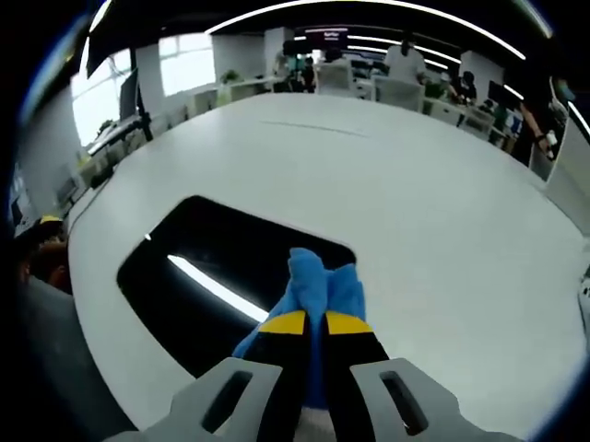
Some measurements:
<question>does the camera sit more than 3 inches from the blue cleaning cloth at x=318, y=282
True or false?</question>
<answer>True.</answer>
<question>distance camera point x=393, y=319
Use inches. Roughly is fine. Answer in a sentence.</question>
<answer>The camera is separated from point x=393, y=319 by 5 inches.</answer>
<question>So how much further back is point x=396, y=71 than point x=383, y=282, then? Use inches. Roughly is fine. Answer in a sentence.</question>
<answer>Relative to the camera, point x=396, y=71 is deeper than point x=383, y=282 by 50 inches.</answer>
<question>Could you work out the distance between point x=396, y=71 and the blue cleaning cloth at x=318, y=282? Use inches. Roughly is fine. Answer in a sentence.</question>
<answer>Point x=396, y=71 and the blue cleaning cloth at x=318, y=282 are 92 inches apart.</answer>
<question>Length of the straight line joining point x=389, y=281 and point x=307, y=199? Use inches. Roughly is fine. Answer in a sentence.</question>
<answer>Point x=389, y=281 and point x=307, y=199 are 5 inches apart.</answer>
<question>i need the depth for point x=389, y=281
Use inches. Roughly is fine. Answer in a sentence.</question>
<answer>Measured from the camera, point x=389, y=281 is 6 inches away.</answer>
